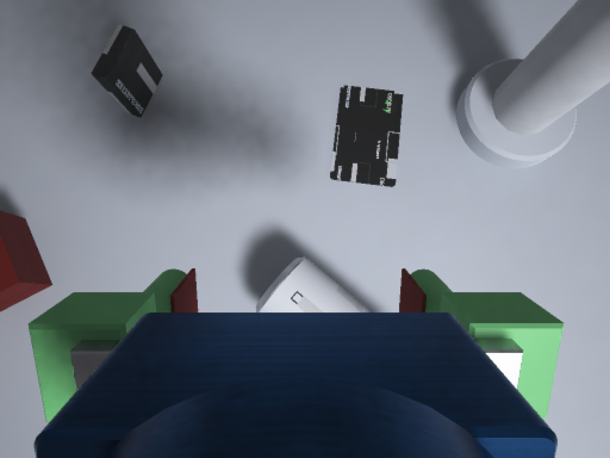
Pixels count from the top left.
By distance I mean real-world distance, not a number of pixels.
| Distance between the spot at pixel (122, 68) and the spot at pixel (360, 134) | 18.8 centimetres |
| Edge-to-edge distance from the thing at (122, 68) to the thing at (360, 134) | 15.4 centimetres |
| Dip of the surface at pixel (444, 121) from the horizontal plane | 0° |
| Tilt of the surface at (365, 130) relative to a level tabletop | 0° |
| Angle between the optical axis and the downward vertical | 11° |
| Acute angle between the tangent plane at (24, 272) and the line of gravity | 0° |
